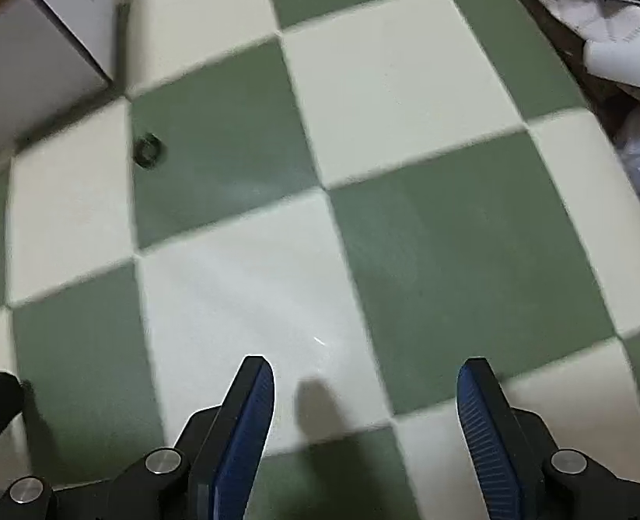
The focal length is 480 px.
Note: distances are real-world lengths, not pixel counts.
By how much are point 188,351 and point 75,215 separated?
0.083 meters

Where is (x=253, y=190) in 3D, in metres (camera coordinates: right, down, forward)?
(-0.024, -0.025, 0.169)

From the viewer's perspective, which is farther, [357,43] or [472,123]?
[357,43]

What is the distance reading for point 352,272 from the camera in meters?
0.152

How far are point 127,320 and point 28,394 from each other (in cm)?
6.2

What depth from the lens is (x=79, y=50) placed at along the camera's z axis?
0.181 metres

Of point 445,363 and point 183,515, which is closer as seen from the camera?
point 183,515

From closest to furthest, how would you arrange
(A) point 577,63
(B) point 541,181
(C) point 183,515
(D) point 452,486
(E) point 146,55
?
1. (C) point 183,515
2. (D) point 452,486
3. (B) point 541,181
4. (E) point 146,55
5. (A) point 577,63

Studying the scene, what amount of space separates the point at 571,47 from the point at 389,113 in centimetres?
51.6

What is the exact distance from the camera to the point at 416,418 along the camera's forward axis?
13.5 centimetres

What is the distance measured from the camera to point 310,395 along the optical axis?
0.472 ft

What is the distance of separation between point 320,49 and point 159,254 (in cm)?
10.2

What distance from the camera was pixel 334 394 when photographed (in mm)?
142

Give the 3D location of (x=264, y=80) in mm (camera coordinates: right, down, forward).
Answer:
(-23, -72, 183)

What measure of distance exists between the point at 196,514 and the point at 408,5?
19.5 centimetres

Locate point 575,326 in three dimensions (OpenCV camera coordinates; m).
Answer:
(0.077, 0.021, 0.131)

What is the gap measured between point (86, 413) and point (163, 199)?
87 millimetres

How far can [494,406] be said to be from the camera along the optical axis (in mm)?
89

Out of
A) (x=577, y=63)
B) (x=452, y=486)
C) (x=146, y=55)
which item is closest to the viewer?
(x=452, y=486)

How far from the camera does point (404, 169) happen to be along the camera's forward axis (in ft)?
0.519

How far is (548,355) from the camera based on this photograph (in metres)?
0.130

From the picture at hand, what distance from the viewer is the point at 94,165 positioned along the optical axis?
0.629 feet
